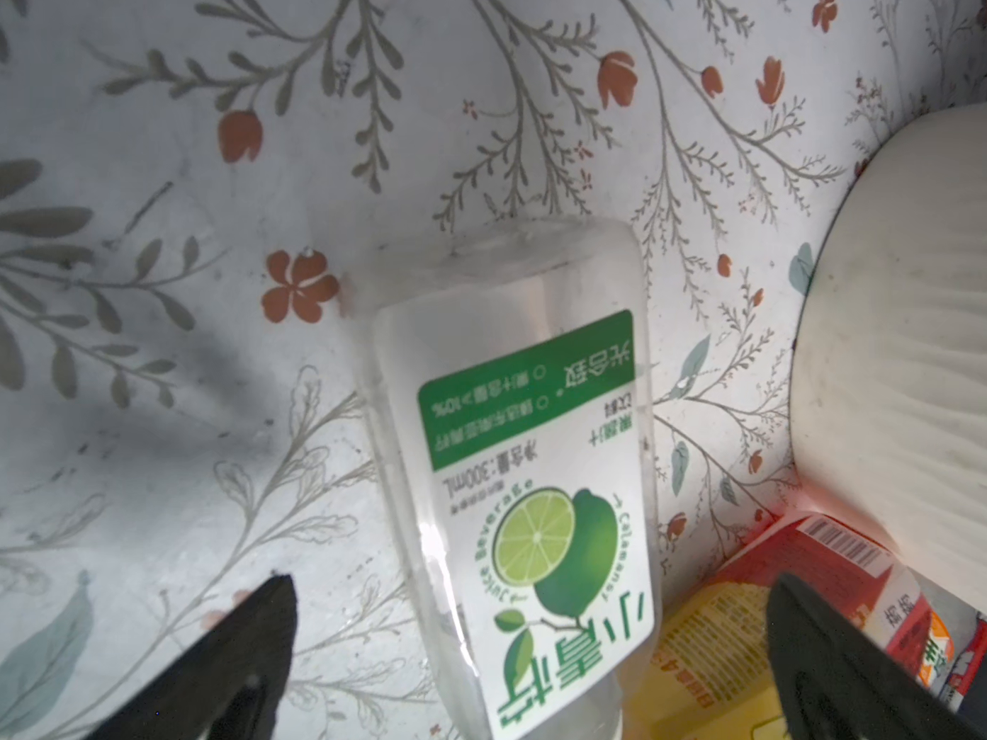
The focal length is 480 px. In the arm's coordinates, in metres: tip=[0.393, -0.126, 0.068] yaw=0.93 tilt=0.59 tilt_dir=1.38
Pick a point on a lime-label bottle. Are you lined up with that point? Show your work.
Lime-label bottle: at (533, 465)
Spot straight below the gripper: (494, 565)
Offset right in the image ~ 0.009 m
Offset up in the image ~ 0.020 m
Image right, in the arm's axes = (cos(yaw), sin(yaw)) = (cos(0.93), sin(0.93)) = (0.598, 0.802)
Image up, in the arm's axes = (-sin(yaw), cos(yaw)) = (-0.802, 0.598)
Move = offset right * image right + offset up * image up = 0.009 * (0.598, 0.802) + 0.020 * (-0.802, 0.598) = (-0.011, 0.019) m
Goal = tip + move = (0.393, -0.126) + (-0.011, 0.019) = (0.382, -0.107) m
Distance to move = sqrt((-0.011)**2 + 0.019**2) = 0.022 m
Lined up (within 0.02 m)? 0.022 >= 0.02, so no
